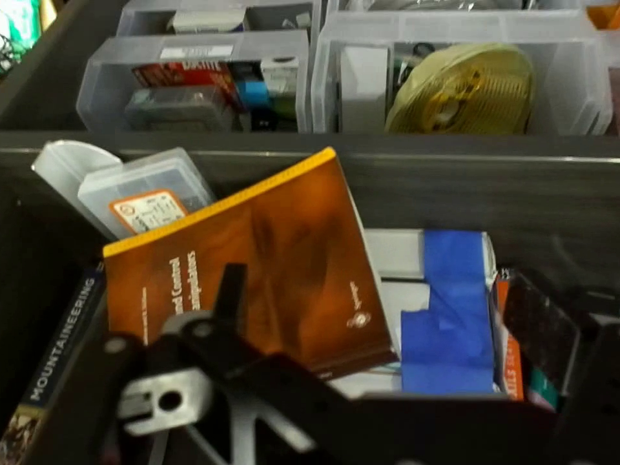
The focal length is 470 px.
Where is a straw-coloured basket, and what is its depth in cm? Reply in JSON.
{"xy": [490, 97], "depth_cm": 55.2}
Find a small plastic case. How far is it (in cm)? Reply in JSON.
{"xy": [155, 187], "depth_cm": 38.7}
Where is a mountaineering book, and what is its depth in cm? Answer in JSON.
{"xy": [62, 342], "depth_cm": 49.5}
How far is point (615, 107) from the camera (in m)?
0.487
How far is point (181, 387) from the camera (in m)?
0.112
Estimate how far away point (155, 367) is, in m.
0.109
